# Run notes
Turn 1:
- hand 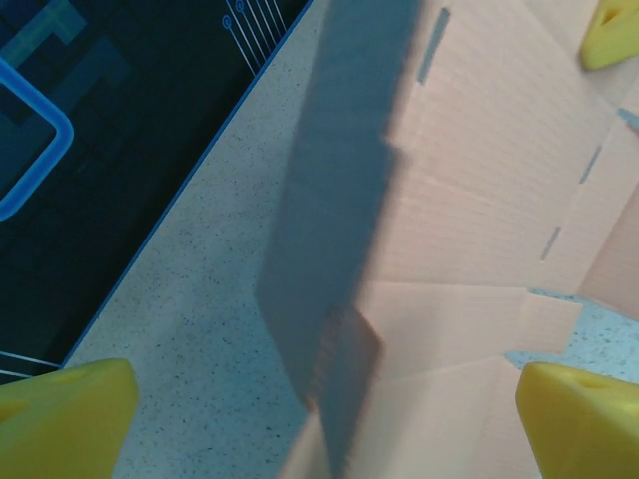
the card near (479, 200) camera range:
14.5 cm
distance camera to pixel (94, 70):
41.9 cm
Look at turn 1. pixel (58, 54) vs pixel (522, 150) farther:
pixel (58, 54)
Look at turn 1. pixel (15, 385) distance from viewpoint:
7.7 cm
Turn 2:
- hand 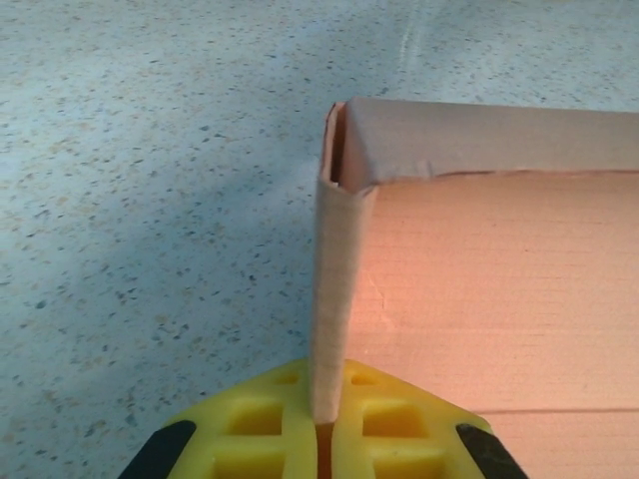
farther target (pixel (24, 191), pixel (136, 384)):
pixel (24, 191)
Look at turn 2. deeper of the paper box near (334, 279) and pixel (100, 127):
pixel (100, 127)
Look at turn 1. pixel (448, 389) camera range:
17.3 cm
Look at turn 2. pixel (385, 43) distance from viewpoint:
26.6 cm
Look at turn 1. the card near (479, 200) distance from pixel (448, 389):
8.6 cm
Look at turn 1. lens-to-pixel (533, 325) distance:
21.4 cm
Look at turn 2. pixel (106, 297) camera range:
14.5 cm
